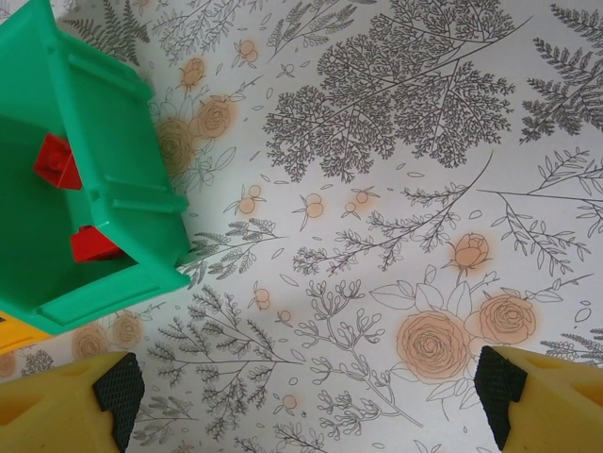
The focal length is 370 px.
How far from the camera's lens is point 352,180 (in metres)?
0.222

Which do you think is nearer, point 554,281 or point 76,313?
point 554,281

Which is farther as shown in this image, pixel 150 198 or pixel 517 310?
pixel 150 198

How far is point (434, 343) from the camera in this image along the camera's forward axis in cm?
20.5

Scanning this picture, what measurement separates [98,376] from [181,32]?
0.262 metres

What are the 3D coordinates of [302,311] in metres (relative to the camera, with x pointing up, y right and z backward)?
(-0.054, -0.001, -0.232)

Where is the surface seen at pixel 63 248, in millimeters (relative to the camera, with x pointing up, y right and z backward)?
(-17, -184, -279)

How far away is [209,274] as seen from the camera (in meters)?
0.256

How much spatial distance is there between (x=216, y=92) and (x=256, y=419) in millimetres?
223

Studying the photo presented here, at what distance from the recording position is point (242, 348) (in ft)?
0.808

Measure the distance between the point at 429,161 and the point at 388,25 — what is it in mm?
85

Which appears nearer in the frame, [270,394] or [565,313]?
[565,313]

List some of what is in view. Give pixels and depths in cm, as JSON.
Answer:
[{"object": "yellow container", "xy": [11, 337], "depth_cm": 27.1}, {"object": "green container", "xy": [104, 189], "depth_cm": 19.0}]

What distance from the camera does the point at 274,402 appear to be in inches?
9.36

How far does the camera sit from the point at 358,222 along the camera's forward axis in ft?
0.725

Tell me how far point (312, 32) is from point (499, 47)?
110 mm

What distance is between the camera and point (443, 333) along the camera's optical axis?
0.204 meters

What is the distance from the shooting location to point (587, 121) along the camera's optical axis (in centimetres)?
18.2
